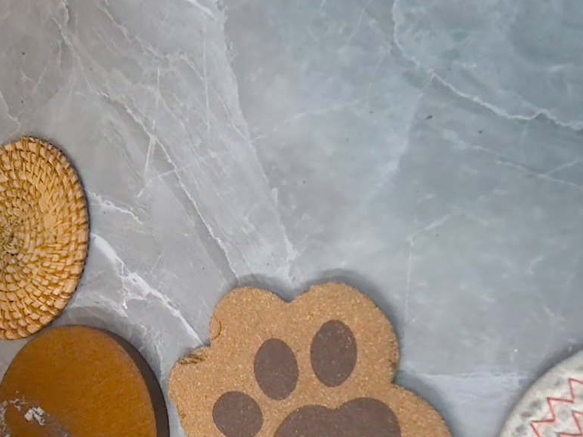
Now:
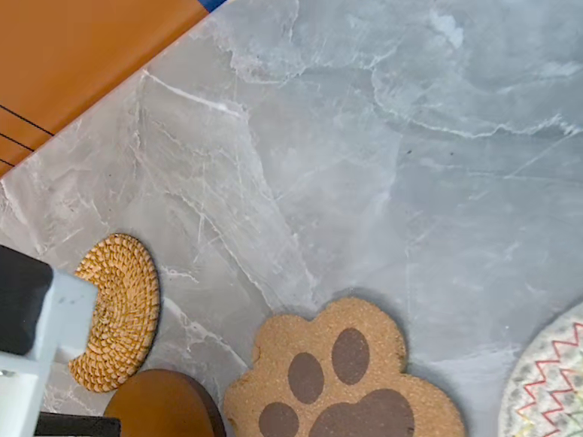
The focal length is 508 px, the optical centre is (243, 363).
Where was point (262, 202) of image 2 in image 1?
[235, 138]
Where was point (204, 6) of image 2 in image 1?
out of view
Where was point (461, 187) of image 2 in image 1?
[486, 176]
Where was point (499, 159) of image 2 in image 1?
[535, 151]
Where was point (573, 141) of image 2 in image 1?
out of view
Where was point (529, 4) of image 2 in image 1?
out of view
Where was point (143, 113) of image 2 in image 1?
out of view
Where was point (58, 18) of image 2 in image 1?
out of view
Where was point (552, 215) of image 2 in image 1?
out of view
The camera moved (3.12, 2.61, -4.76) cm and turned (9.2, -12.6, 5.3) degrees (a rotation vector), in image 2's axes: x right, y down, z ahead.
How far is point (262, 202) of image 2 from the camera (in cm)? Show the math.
Same point in image 1: (235, 138)
Lens distortion: small, but non-square pixels can throw off triangulation
Depth by eye: about 29.5 cm
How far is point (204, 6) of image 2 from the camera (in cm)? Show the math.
Same point in image 1: out of view, so can't triangulate
Depth by eye: about 37.0 cm
